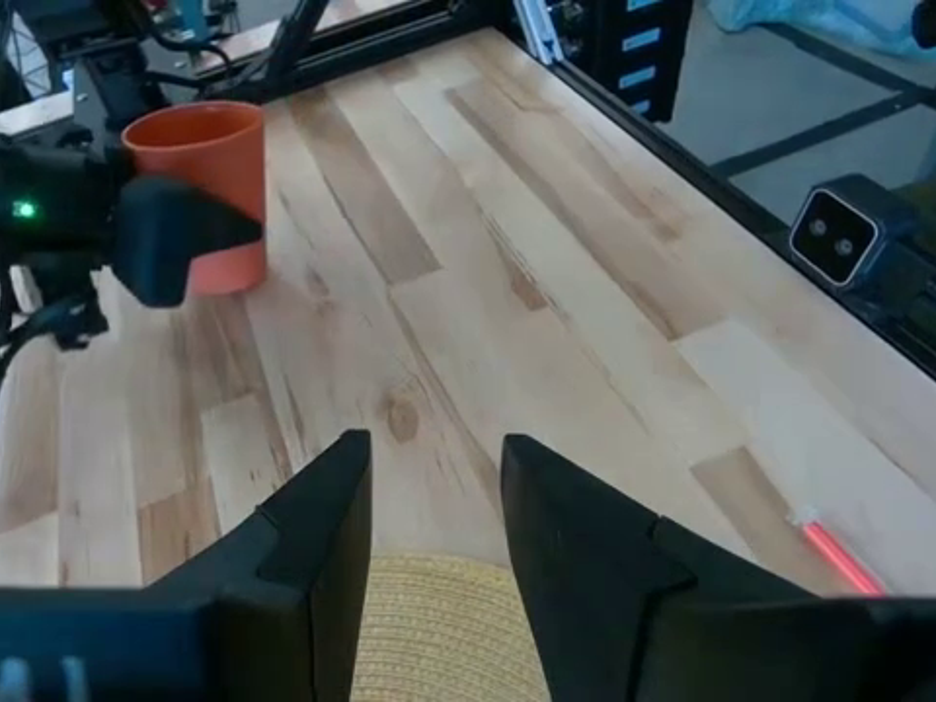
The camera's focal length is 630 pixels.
1. In the camera view, does sliding the cup located at 215,155 toward the red straw located at 821,539 mean moving it left or right?
Right
2. With x increasing rightward in the image, would sorting the list [the red straw located at 821,539, the cup located at 215,155] by ascending x leave it unchanged?
No
